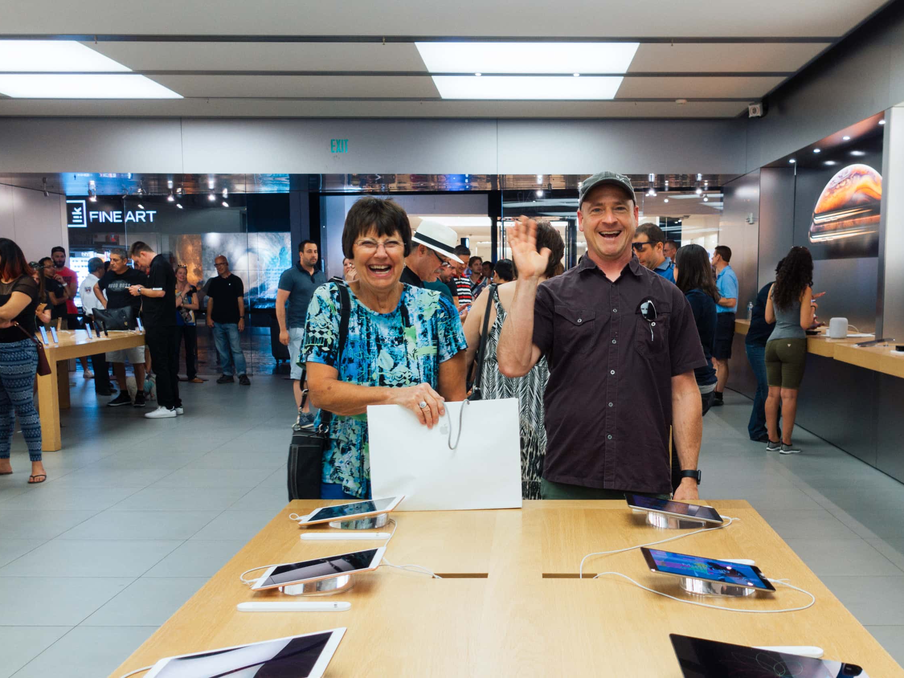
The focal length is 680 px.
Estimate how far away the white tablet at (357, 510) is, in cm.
175.5
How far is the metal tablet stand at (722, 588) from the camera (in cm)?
138.4
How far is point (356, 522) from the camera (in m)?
1.716
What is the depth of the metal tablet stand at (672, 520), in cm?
175.8
